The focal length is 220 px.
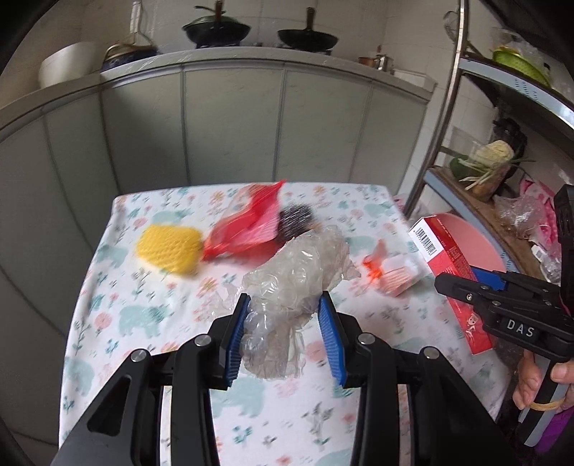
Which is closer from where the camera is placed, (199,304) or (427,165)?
(199,304)

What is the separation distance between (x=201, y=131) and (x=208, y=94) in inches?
6.39

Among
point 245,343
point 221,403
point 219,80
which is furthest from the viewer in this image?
point 219,80

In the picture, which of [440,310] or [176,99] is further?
[176,99]

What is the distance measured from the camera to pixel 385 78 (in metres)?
0.711

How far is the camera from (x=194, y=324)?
0.635 feet

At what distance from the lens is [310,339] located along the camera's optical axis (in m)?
0.198

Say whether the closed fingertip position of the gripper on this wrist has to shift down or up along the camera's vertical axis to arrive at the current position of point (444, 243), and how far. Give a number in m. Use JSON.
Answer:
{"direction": "up", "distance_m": 0.035}

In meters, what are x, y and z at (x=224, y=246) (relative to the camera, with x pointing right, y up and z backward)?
(-0.068, -0.004, -0.241)

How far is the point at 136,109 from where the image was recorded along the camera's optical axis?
24.23 inches

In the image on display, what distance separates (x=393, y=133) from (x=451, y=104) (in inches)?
22.13

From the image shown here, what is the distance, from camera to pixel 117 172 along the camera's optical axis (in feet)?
2.514

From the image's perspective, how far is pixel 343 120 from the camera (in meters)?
0.860

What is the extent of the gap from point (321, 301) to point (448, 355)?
0.211 meters

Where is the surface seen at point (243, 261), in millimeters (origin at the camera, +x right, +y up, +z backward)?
(-50, -21, -260)

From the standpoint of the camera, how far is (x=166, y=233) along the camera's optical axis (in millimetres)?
236

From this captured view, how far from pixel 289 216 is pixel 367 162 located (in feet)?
3.204

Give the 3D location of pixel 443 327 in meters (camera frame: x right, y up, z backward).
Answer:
(0.196, -0.105, -0.208)

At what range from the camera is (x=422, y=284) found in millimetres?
259

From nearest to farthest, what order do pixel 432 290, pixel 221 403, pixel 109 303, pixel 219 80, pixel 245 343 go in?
pixel 245 343 → pixel 221 403 → pixel 109 303 → pixel 432 290 → pixel 219 80

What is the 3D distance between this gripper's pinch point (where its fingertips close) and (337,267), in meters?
0.038

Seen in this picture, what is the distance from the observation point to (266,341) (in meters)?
0.094

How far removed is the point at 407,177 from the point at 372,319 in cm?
118.7

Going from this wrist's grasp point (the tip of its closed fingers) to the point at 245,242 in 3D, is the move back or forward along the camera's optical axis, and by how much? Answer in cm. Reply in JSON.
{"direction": "forward", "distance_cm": 11.2}

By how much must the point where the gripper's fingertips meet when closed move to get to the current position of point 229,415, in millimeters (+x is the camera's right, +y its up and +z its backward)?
(-46, -105, -4)

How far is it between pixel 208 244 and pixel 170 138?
777 mm

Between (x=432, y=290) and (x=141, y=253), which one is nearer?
(x=141, y=253)
